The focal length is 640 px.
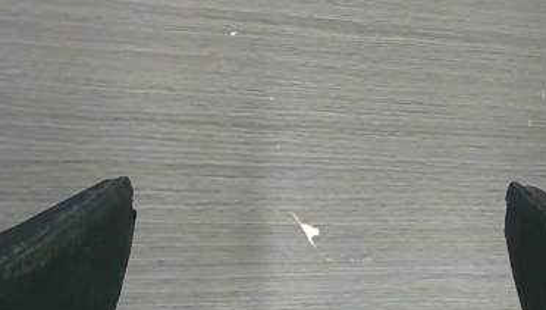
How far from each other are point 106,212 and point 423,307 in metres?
0.291

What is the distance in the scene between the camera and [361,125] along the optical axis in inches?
15.42

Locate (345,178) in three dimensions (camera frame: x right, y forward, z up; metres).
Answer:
(0.045, 0.386, -0.014)

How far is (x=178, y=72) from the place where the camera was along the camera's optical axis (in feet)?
1.241

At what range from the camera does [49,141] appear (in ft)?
1.190

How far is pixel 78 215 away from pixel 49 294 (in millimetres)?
17

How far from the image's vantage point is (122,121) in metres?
0.370

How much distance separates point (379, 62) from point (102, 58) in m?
0.168

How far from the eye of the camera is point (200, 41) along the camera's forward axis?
382mm

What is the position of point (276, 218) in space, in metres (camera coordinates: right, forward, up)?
(0.003, 0.377, -0.037)

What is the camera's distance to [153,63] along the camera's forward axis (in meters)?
0.377

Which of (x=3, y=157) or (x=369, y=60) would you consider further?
(x=369, y=60)

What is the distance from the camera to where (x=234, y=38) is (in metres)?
0.386

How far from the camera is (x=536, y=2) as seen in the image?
16.62 inches

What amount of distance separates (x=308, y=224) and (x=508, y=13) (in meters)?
0.199

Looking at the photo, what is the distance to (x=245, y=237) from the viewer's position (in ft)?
1.224

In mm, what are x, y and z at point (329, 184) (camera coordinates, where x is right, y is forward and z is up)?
(35, 384, -17)

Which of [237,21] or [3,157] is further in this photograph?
[237,21]

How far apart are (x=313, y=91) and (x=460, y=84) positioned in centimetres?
9.9

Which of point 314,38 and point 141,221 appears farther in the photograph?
point 314,38

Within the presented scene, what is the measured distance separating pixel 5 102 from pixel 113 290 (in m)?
0.254
